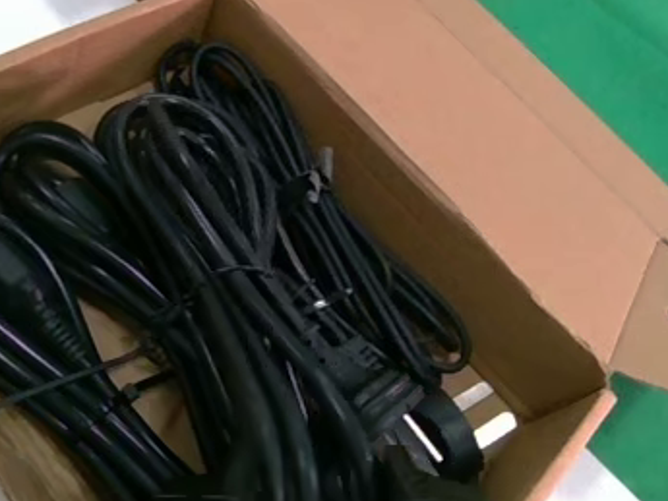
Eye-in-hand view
| the white-pinned plug at x=455, y=418 distance from lens (centimeters) | 28.3 |
| distance camera to the spot at x=188, y=343 (centimeters) | 27.2 |
| the spot at x=368, y=283 distance to camera (centimeters) | 31.8 |
| sensor-to-spot at x=632, y=488 distance (centimeters) | 36.9 |
